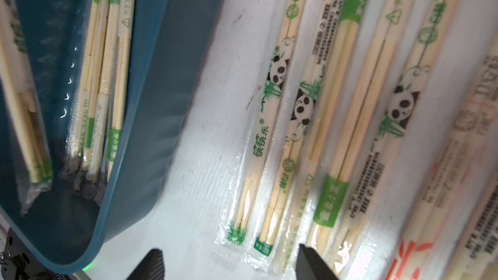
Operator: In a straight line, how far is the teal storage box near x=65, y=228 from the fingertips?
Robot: around 6 inches
